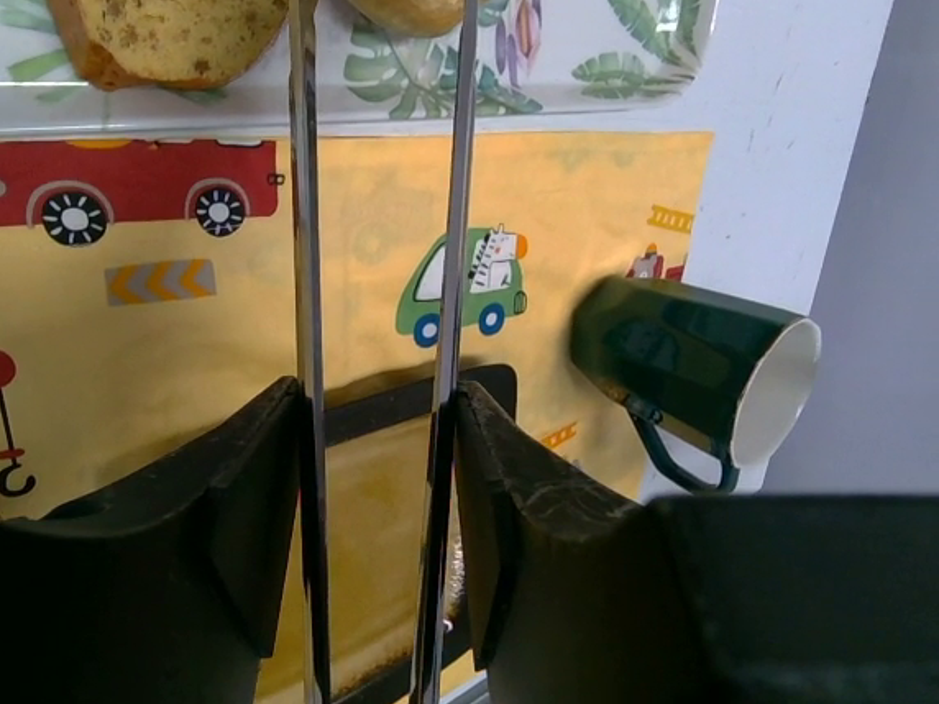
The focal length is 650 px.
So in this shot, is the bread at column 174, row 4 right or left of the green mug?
left
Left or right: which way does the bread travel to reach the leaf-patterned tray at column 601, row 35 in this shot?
right
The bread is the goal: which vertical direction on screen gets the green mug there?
up
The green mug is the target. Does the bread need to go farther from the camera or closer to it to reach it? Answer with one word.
farther
